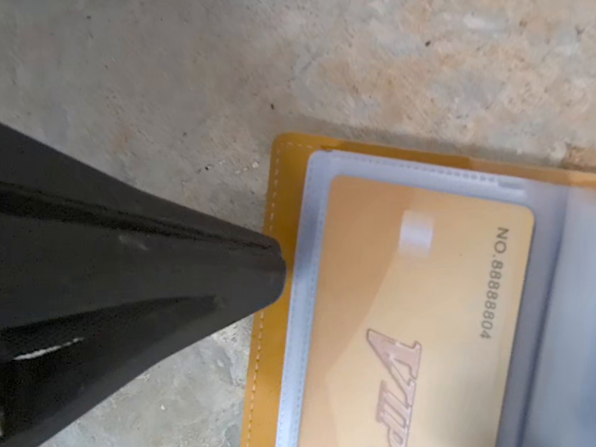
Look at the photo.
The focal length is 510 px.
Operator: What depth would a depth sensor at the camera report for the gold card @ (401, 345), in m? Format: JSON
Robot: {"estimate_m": 0.125}
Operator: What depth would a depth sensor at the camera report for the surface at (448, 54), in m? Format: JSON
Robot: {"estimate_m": 0.132}
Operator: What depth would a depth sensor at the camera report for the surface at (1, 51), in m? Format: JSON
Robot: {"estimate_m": 0.242}
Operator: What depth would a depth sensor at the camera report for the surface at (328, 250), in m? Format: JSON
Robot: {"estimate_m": 0.139}
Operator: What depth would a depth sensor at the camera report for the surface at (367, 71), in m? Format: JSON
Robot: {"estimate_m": 0.146}
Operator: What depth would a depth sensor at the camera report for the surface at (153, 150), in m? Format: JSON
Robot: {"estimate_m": 0.194}
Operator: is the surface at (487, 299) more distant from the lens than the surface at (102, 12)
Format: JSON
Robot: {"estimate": false}
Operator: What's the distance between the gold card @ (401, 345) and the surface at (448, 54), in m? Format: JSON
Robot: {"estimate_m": 0.072}
